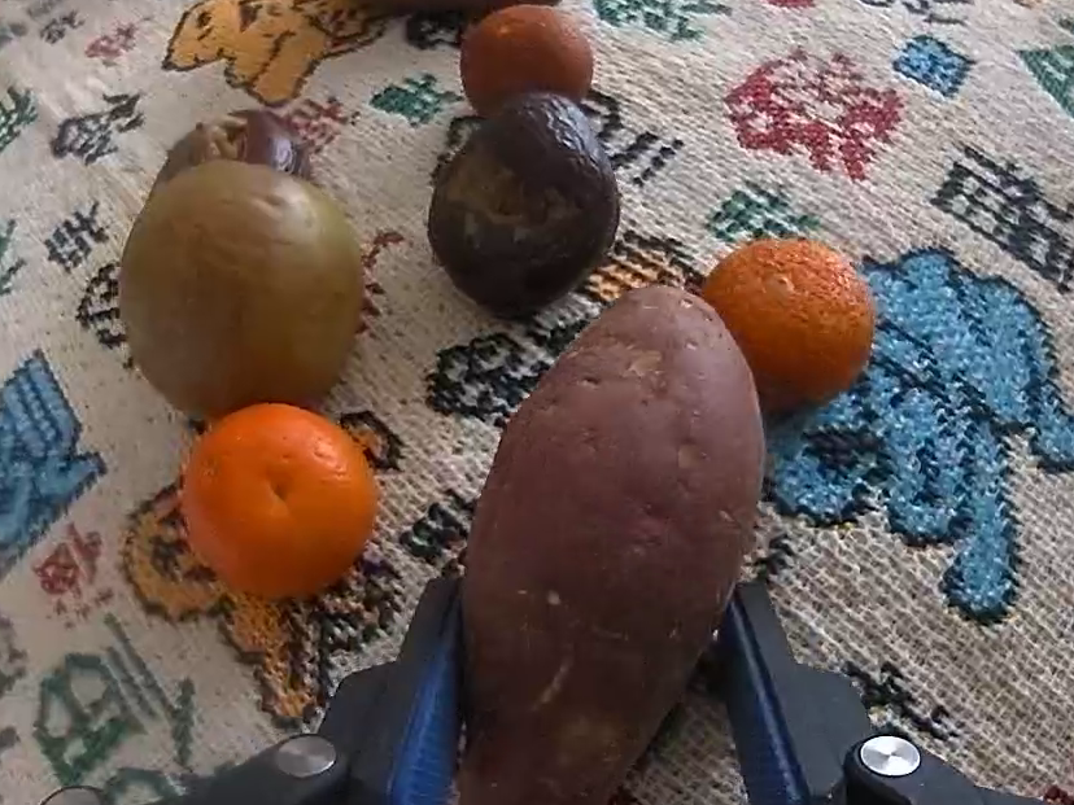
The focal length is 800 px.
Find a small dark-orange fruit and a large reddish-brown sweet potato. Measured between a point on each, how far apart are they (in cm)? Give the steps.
Small dark-orange fruit: pixel (524, 55), depth ≈ 17.2 cm
Large reddish-brown sweet potato: pixel (606, 541), depth ≈ 9.9 cm
Gap across the image ≈ 9.8 cm
Depth gap = 17.2 − 9.9 = 7.3 cm
Distance = √(gap across the image² + depth gap²) = √(9.8² + 7.3²) = 12.2 cm
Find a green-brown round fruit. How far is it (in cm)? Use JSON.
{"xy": [240, 285], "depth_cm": 12.5}
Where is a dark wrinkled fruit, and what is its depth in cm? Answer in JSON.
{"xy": [520, 223], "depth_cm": 14.5}
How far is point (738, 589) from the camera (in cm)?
11.6
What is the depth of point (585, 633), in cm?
10.0
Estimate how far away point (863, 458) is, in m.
0.142
